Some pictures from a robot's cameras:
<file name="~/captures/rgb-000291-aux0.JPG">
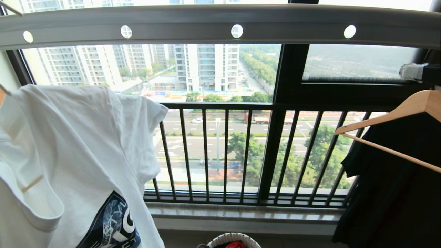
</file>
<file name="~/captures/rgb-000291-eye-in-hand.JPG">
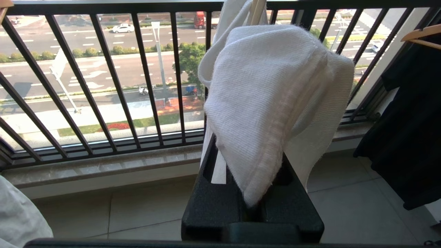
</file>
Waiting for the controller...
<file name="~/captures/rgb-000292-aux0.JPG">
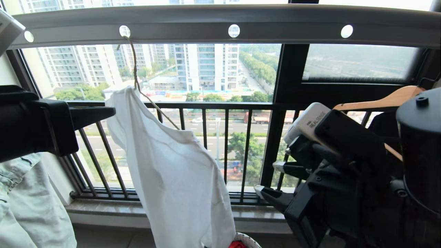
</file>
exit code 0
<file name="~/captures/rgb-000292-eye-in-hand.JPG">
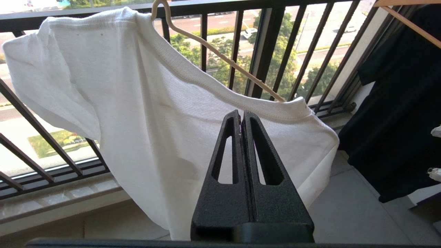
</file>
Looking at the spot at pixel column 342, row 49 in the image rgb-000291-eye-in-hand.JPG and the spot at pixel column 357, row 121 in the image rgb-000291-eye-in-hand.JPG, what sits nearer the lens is the spot at pixel column 342, row 49 in the image rgb-000291-eye-in-hand.JPG.
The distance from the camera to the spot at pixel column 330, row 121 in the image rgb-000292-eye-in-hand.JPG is 146 cm.
